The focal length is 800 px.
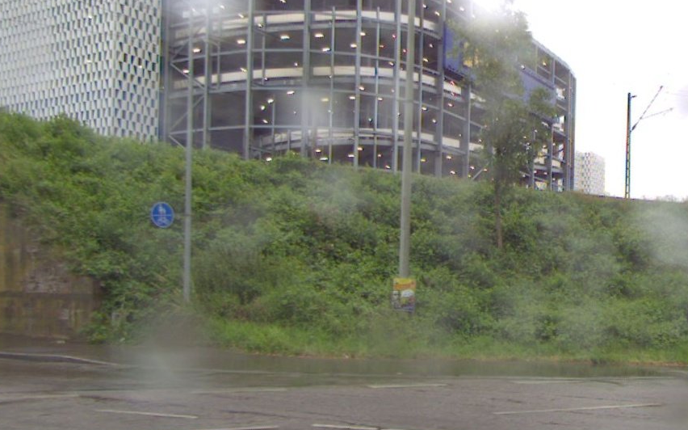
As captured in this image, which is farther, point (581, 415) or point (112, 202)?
point (112, 202)

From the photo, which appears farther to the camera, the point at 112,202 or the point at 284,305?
the point at 112,202

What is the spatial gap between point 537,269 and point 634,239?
5.46m

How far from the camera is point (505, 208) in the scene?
30.8m

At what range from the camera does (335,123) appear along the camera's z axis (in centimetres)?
6725

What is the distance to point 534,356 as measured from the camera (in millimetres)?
19914

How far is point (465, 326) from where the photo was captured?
20440mm

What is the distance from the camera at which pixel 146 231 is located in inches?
959

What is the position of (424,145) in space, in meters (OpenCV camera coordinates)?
(7.32, -5.93, 72.00)

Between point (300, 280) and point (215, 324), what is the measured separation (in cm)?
287

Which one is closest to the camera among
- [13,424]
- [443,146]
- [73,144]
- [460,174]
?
[13,424]

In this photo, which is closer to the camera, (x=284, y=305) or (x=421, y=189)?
(x=284, y=305)

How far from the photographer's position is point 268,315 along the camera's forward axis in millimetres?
20808

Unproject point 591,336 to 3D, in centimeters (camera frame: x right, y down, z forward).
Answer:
(680, 319, 2105)

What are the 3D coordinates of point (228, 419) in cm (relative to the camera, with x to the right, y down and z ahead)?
(-132, 226, 930)

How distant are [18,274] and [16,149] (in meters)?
4.47

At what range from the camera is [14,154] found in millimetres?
25760

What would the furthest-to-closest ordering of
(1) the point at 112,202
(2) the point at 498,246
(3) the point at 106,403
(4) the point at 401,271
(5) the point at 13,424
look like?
(2) the point at 498,246 → (1) the point at 112,202 → (4) the point at 401,271 → (3) the point at 106,403 → (5) the point at 13,424

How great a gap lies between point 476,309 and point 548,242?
29.7 feet

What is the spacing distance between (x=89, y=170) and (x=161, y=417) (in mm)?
18111

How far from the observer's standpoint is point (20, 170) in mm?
24813

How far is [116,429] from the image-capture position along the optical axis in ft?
27.4

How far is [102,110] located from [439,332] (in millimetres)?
55818
